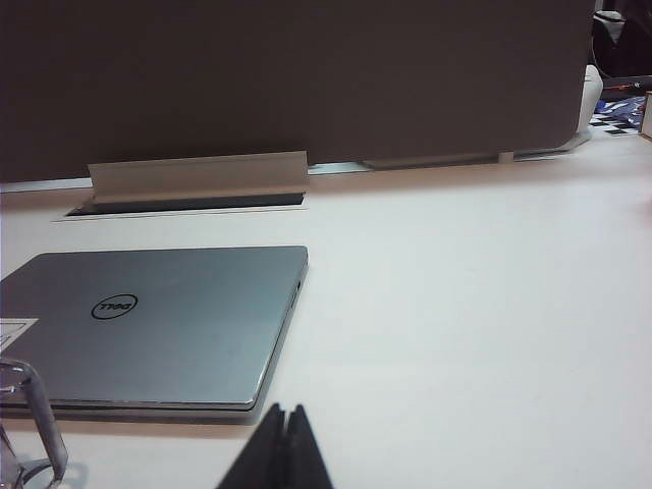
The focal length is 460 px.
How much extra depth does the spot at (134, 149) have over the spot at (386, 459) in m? Around 0.501m
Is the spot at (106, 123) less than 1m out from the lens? Yes
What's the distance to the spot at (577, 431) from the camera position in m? Around 0.286m
